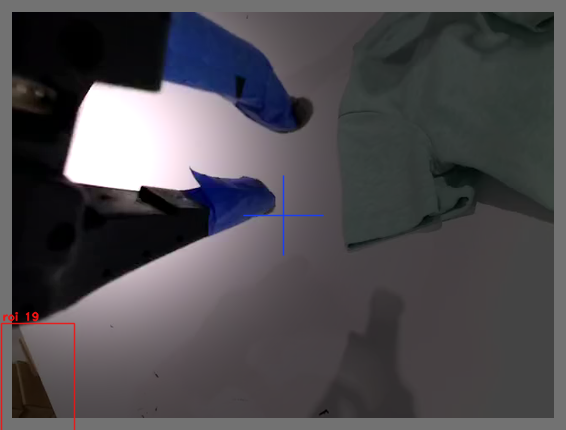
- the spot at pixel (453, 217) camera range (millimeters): 142
